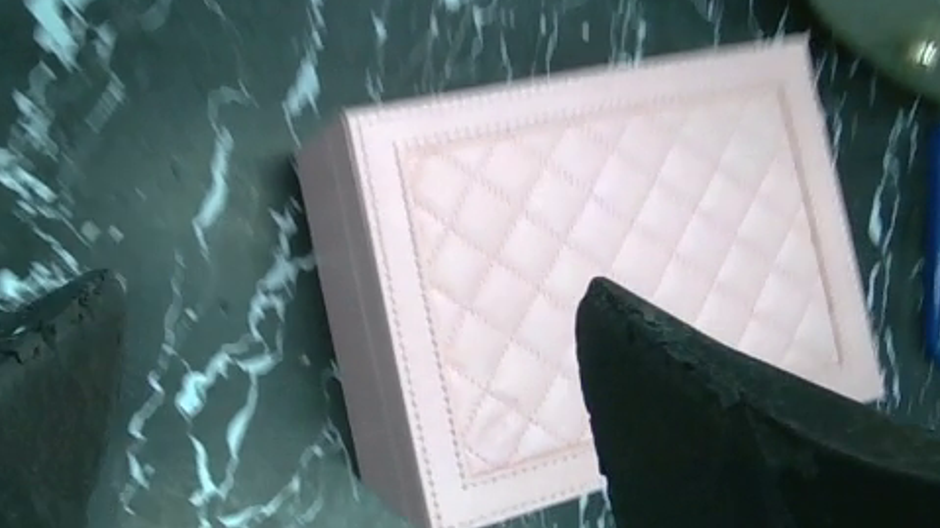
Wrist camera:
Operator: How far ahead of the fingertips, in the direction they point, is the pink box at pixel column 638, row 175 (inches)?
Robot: 6.2 inches along the approach axis.
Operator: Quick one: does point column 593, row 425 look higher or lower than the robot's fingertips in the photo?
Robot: Point column 593, row 425 is lower in the photo.
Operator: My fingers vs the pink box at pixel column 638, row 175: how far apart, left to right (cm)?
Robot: Just about 12.2 centimetres to the right.
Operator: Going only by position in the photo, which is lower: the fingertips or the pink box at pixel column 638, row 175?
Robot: The fingertips are lower in the photo.
